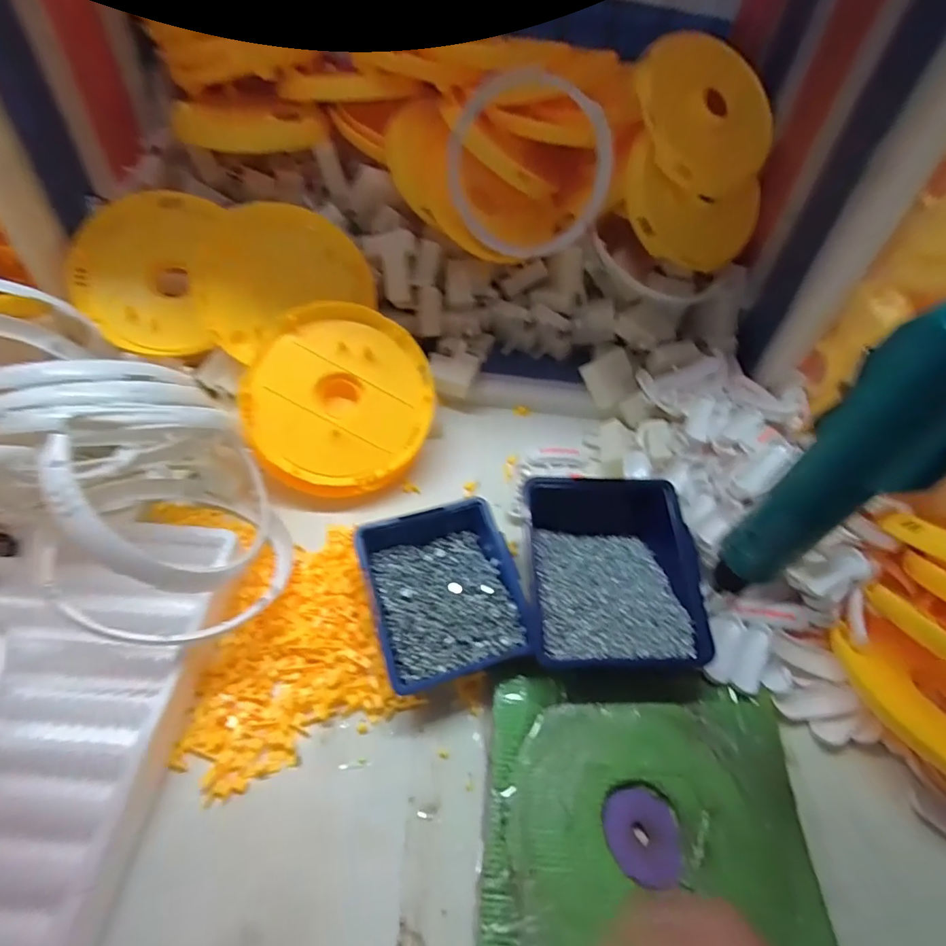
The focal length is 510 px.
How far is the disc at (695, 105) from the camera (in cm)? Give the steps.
Edge pixels: (703, 33), (703, 197)
Physical size ~ 18.4 cm
Apparent size = 197 - 33 = 164 px
Distance = focal length * physical size / apparent size = 510 * 18.4 / 164 = 57.2 cm
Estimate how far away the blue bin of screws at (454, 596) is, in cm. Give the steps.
Edge pixels: (422, 511), (464, 676)
Physical size ~ 14.4 cm
Apparent size = sqrt((464 - 422)**2 + (676 - 511)**2) = 170 px
Distance = focal length * physical size / apparent size = 510 * 14.4 / 170 = 43.2 cm
